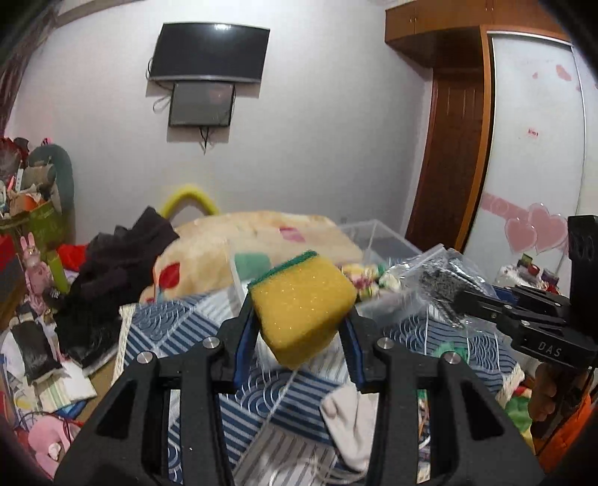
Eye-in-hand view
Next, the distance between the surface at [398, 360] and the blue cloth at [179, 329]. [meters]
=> 0.248 m
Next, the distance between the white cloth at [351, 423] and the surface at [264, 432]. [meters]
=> 0.078 m
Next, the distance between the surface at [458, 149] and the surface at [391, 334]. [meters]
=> 2.114 m
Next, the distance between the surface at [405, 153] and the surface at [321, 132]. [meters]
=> 0.978 m
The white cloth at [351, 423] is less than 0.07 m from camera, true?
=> No
